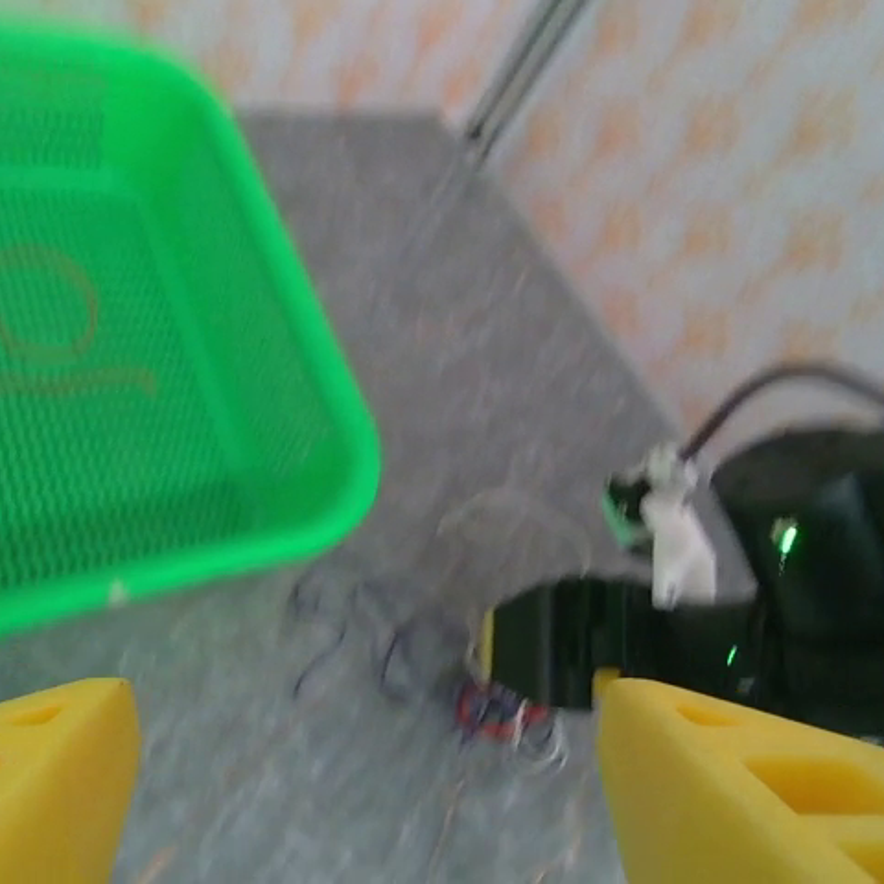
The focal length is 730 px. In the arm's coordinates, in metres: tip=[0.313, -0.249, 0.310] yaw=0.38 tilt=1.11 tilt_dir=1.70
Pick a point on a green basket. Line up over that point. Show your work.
Green basket: pixel (332, 487)
Spot straight below the gripper: (87, 867)
Error right in the picture ≈ 0.080 m
Error up in the picture ≈ 0.170 m
Picture right, in the arm's axes = (cos(yaw), sin(yaw)) = (cos(0.38), sin(0.38)) = (0.929, 0.371)
Picture up, in the arm's axes = (-sin(yaw), cos(yaw)) = (-0.371, 0.929)
Move = error right * picture right + error up * picture up = 0.080 * (0.929, 0.371) + 0.170 * (-0.371, 0.929) = (0.011, 0.188) m
New position = tip + move = (0.313, -0.249) + (0.011, 0.188) = (0.324, -0.061) m
Distance to move = sqrt(0.011^2 + 0.188^2) = 0.188 m
Lined up before the move (within 0.02 m)? 0.188 >= 0.02, so no
